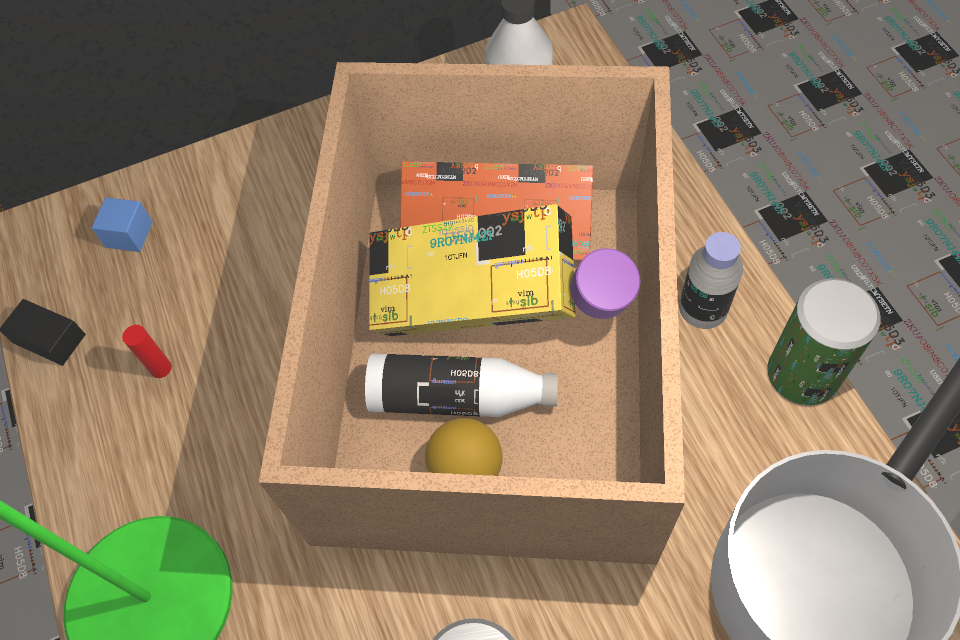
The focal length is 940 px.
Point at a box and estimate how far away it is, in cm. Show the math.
Position in the image: (472, 272)
Opposite edges: (369, 280), (572, 260)
Span in the image = √((572 − 369)² + (280 − 260)²) = 204 px
Physical span ≈ 19.2 cm
Depth = focal length × physical span ÷ span in the image = 940 × 19.2 ÷ 204 = 88.5 cm
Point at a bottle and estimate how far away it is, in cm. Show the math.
Position in the image: (711, 281)
Opposite edges: (687, 271), (736, 288)
Span in the image = √((736 − 687)² + (288 − 271)²) = 52 px
Physical span ≈ 4.5 cm
Depth = focal length × physical span ÷ span in the image = 940 × 4.5 ÷ 52 = 81.3 cm
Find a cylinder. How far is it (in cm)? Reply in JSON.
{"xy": [147, 351], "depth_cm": 86.2}
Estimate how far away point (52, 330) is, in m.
0.902
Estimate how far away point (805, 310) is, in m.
0.767
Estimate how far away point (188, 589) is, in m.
0.793
